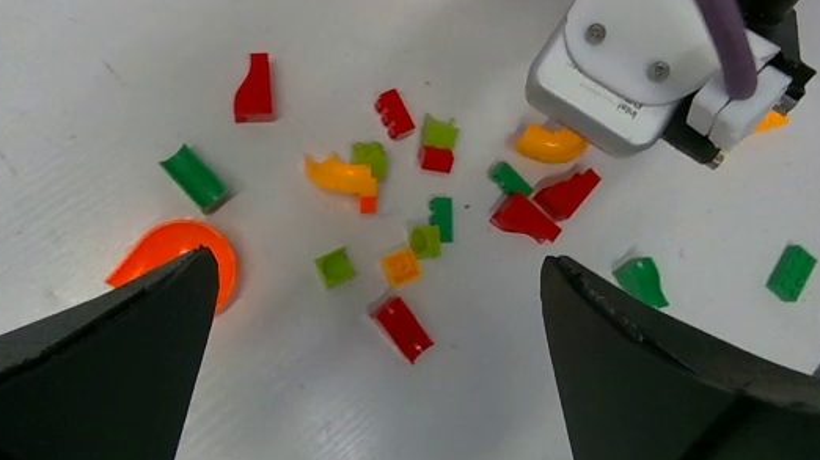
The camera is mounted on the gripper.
1. what's the forward distance to the green brick located at <792, 270> from the fingertips along the tool axis
Report lengths in inches.
About 4.6 inches, forward only.
2. Estimate the straight-line distance from the gripper tips to the orange curved lego located at <555, 148>. Report lengths in inches.
8.2 inches away.
3. How far is the tiny orange plastic brick located at <401, 267> beyond where the jaws currently end, along the gripper axis? Report lengths in inches.
Approx. 3.5 inches.
4. How far to the left or right of where the gripper is pointing is the tiny orange plastic brick located at <401, 267>? Report lengths in inches.
About 0.2 inches right, I think.
5. Could you work out how far sideways the hand must move to line up with the green brick located at <792, 270>? Report lengths in inches.
It comes to 9.4 inches right.
